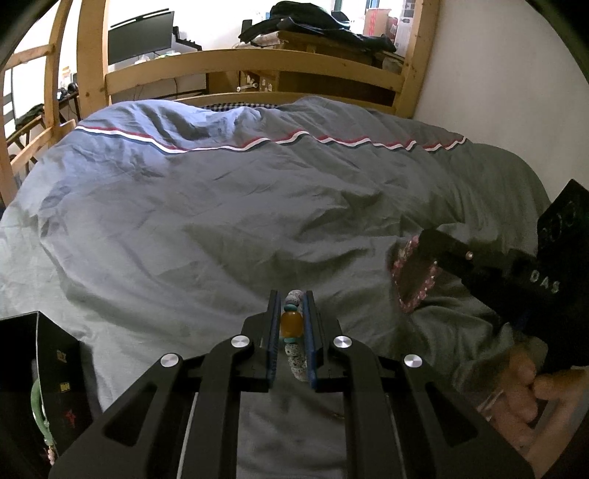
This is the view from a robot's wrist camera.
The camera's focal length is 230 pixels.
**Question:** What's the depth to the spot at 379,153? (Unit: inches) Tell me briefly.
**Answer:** In this image, the depth of the spot at 379,153 is roughly 14.8 in.

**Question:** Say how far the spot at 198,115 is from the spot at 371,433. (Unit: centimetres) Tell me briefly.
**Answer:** Between the spot at 198,115 and the spot at 371,433, the distance is 50.1 cm.

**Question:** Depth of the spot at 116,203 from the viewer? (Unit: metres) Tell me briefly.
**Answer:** The camera sees the spot at 116,203 at a depth of 0.222 m.

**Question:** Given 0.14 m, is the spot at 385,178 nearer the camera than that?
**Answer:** Nope.

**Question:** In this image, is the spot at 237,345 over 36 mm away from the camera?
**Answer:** Yep.

